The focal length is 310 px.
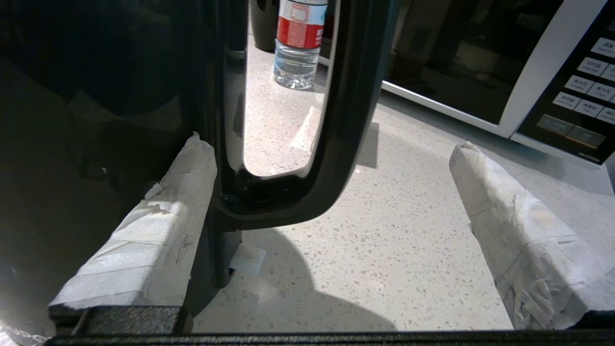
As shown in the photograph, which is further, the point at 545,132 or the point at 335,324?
the point at 545,132

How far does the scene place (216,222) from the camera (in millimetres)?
147

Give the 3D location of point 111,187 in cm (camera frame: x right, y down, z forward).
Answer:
(-6.8, 0.4, 10.7)

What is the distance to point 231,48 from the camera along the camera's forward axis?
10.7 cm

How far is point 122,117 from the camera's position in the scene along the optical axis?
0.101 m

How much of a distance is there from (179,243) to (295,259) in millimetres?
161

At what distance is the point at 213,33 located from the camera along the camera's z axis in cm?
9.9

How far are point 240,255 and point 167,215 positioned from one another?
153 mm

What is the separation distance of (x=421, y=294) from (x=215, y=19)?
0.220 metres

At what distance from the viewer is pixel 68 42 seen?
3.49 inches

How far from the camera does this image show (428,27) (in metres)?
0.374

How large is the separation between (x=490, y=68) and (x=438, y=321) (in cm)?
29.2

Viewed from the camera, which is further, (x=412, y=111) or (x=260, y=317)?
(x=412, y=111)

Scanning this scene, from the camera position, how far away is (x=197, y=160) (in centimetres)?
10.5

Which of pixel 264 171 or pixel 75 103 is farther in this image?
pixel 264 171

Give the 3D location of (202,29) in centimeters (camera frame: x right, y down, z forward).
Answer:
(-3.2, -4.5, 9.6)

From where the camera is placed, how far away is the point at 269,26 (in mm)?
566

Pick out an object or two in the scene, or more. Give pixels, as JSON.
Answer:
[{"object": "handle", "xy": [346, 120]}]
